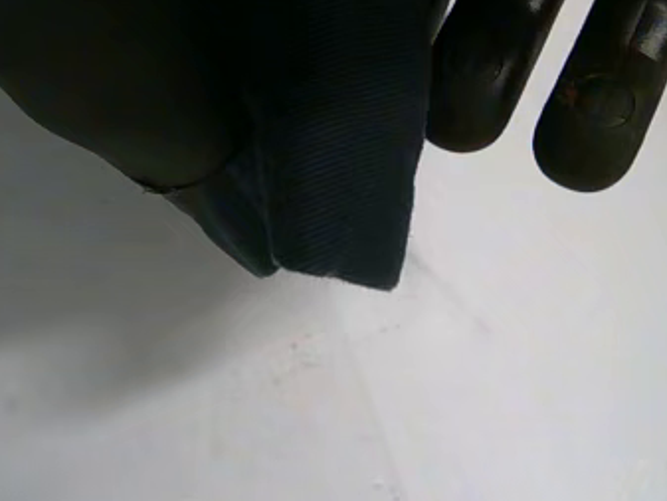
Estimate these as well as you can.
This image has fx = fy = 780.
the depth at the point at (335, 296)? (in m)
0.240 m

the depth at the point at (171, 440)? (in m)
0.187 m

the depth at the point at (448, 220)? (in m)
0.294 m

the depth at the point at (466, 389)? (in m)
0.272 m

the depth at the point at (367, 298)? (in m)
0.249 m

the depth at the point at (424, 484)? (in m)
0.244 m

